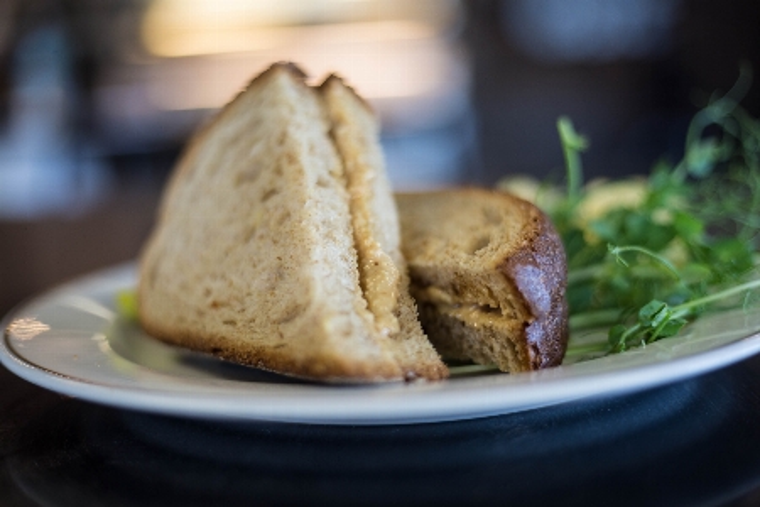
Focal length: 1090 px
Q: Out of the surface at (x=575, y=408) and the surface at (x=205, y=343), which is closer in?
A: The surface at (x=575, y=408)
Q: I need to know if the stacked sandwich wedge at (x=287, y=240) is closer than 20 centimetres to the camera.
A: No
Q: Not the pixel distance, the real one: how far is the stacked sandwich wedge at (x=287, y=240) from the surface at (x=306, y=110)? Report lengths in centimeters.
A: ~5.9 centimetres
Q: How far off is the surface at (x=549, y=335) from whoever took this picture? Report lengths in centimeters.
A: ~32.5 centimetres
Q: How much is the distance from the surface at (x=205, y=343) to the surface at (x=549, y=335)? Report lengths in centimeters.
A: ~11.1 centimetres
